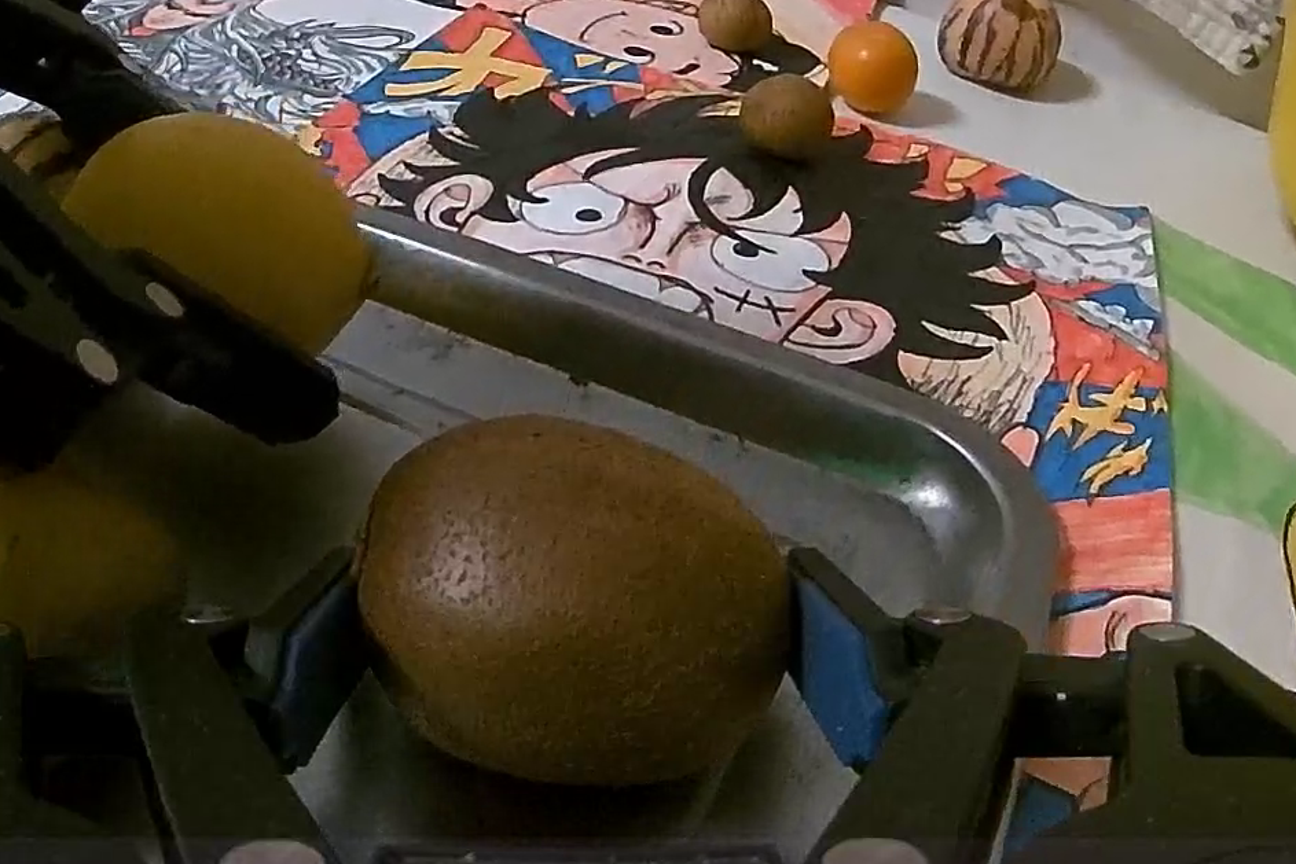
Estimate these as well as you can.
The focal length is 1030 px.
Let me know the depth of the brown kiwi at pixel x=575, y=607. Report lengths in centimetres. 11.4 centimetres
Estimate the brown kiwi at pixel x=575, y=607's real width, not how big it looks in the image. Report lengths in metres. 0.054 metres
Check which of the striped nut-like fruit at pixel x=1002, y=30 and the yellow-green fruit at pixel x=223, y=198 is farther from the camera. The striped nut-like fruit
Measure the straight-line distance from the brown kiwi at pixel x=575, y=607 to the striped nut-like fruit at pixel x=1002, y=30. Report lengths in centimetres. 34.8 centimetres
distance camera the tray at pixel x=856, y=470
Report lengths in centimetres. 20.8 centimetres
